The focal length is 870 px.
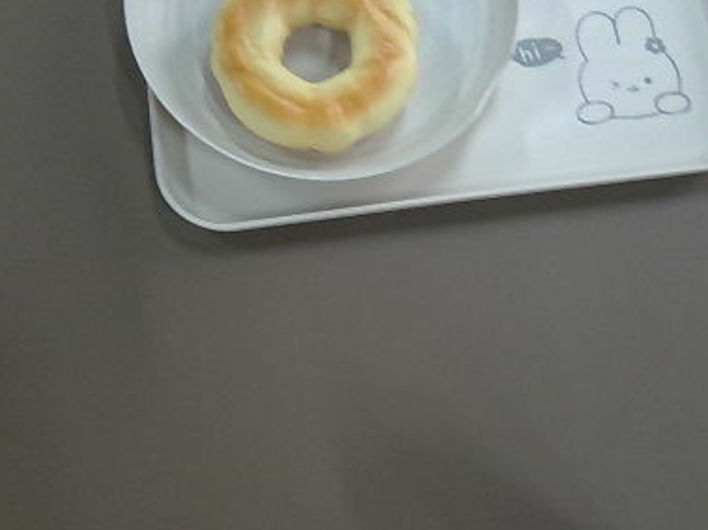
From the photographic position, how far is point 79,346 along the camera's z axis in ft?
1.380

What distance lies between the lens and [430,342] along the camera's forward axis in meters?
0.423

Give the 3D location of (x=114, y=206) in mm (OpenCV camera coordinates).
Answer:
(-121, -30, 438)

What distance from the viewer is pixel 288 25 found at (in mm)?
437

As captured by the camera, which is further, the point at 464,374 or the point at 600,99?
the point at 600,99

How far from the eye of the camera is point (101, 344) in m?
0.421

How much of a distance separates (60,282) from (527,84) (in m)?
0.259

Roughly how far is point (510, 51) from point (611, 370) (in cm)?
16.6

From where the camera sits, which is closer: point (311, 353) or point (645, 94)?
point (311, 353)

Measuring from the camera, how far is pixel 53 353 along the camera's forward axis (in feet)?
1.377

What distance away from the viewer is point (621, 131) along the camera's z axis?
449 millimetres

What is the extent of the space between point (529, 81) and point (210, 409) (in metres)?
0.234

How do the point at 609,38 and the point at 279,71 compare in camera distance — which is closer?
the point at 279,71

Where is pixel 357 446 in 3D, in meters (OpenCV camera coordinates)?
(0.002, 0.086, 0.410)

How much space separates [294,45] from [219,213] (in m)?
0.097

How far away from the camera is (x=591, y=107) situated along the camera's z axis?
45.2cm

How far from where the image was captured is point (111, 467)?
1.335ft

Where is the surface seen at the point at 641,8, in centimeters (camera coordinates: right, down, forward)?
(15.5, -13.8, 46.7)

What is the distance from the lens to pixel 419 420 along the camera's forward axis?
0.413m

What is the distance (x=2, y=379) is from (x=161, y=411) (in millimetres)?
78

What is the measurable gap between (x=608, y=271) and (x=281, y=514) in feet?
0.648
